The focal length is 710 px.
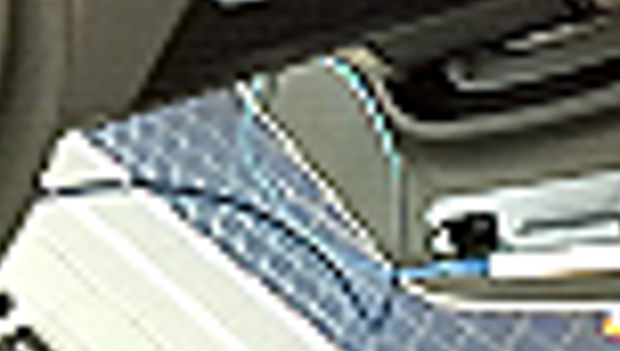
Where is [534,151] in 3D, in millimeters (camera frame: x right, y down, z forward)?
(147, -16, 454)

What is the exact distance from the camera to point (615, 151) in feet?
1.383

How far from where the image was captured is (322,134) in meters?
0.566

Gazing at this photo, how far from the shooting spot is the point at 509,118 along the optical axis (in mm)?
430

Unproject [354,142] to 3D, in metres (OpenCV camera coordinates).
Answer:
(0.035, -0.025, 0.547)

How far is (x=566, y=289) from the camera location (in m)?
0.468

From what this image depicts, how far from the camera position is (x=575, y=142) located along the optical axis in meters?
0.436

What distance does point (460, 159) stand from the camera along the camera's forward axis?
490 millimetres

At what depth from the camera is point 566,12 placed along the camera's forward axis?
1.211 ft

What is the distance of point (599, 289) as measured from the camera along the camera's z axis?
17.75 inches

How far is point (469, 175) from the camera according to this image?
1.606 feet
